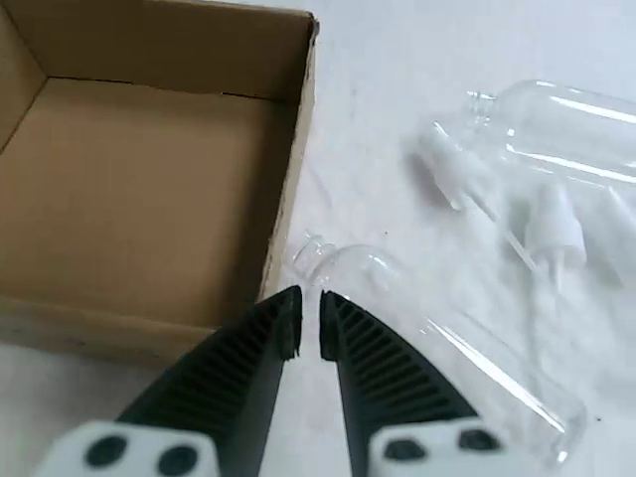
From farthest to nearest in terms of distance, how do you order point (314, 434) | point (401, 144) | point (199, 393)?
point (401, 144)
point (314, 434)
point (199, 393)

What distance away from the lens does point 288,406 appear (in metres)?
0.17

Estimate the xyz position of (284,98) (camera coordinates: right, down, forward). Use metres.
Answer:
(-0.015, -0.070, 0.238)

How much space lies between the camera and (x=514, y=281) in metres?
0.19

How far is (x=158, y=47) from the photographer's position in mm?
224

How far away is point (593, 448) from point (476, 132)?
5.86 inches

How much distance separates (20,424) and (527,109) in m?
0.27

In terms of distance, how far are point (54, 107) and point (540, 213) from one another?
0.819ft

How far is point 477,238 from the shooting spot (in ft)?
0.67

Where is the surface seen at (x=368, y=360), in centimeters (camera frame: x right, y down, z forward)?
(1.2, 2.8, 10.0)

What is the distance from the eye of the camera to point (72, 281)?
0.635ft

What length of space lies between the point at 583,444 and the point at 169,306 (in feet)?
0.55

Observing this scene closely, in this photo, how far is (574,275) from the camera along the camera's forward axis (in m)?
0.20

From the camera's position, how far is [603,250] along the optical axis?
200mm

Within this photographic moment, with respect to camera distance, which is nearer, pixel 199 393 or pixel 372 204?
pixel 199 393

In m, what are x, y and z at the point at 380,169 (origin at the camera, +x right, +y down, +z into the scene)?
(0.033, -0.031, 0.222)

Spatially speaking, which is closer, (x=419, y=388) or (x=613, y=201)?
(x=419, y=388)

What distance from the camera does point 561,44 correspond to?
26.7 cm

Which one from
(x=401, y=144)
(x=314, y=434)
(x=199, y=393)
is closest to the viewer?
(x=199, y=393)

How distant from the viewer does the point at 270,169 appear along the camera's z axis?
0.22m

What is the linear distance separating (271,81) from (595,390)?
197 mm

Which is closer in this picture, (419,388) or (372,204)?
(419,388)

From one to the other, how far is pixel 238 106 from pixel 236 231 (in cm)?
7.5
